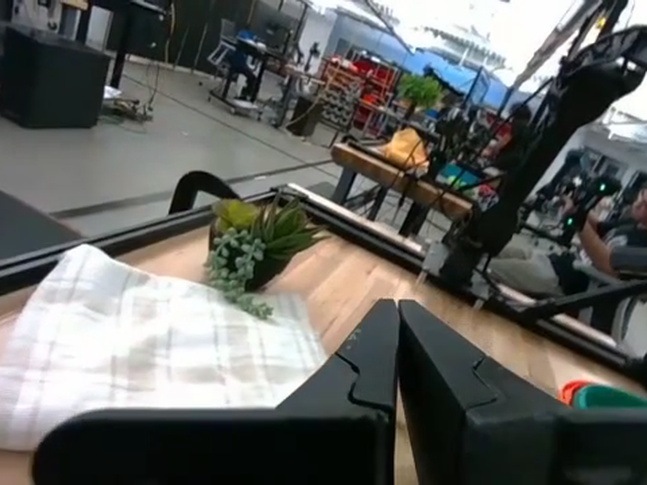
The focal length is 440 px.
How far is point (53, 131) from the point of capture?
10.634 ft

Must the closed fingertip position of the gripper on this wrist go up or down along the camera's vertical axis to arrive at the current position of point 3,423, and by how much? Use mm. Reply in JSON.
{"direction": "down", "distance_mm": 81}

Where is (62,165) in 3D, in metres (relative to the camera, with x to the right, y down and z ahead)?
(-1.566, -0.468, 2.780)

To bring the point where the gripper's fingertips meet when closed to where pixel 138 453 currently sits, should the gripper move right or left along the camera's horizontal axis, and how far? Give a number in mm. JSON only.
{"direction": "left", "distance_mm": 35}

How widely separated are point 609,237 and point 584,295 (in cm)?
151.8

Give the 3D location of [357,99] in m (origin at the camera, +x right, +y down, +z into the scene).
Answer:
(0.406, -1.651, 5.018)

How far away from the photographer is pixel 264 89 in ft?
17.852

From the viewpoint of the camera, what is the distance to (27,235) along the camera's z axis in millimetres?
1988

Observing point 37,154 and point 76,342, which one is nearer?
point 76,342

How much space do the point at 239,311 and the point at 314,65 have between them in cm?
518.5

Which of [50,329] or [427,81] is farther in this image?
[427,81]

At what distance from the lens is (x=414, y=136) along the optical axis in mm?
2238

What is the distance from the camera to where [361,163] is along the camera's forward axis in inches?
72.09

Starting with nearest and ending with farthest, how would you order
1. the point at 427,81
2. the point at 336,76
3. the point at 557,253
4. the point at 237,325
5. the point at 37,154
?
the point at 237,325, the point at 557,253, the point at 427,81, the point at 37,154, the point at 336,76

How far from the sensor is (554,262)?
6.324 ft

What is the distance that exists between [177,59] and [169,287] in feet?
17.368

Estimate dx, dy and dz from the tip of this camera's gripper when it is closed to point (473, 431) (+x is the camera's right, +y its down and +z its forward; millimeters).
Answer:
(-1, 4, -54)

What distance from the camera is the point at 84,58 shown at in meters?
3.226

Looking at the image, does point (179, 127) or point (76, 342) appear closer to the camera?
point (76, 342)

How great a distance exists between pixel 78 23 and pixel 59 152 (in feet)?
4.241

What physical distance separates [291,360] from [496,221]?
46.4cm

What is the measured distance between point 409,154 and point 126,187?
178.0 cm

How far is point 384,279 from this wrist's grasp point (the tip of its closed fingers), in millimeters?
603

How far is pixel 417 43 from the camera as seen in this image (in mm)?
4702

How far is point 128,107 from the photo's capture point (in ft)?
13.245

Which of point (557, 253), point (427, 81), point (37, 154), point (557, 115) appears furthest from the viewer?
point (37, 154)

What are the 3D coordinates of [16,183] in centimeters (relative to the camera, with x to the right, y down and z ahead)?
(-156.0, -30.0, 237.2)
